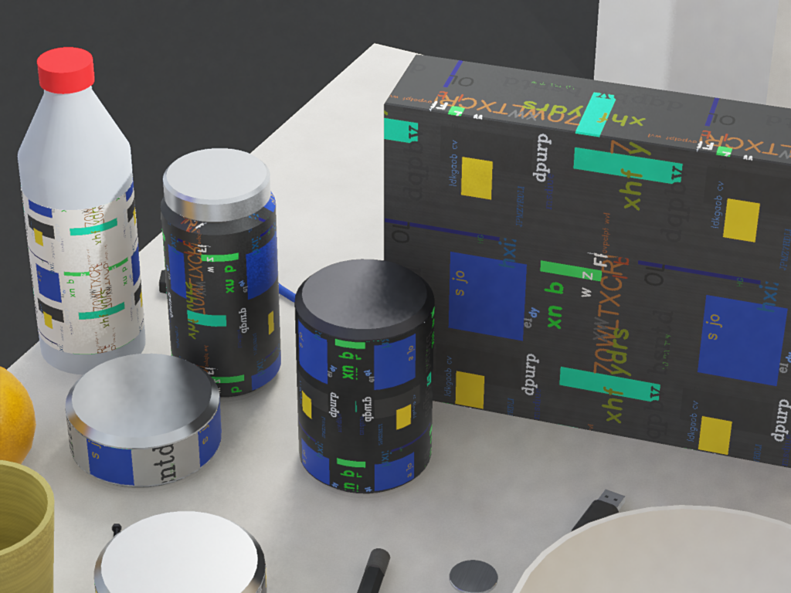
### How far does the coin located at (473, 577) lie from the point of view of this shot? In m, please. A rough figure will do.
1.02

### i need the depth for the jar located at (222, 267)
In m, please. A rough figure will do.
1.09

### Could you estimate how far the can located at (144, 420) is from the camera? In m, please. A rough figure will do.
1.07

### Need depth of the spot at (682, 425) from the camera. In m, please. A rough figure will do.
1.10

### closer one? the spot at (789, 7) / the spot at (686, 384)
spot at (686, 384)

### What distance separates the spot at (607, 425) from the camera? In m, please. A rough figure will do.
1.12

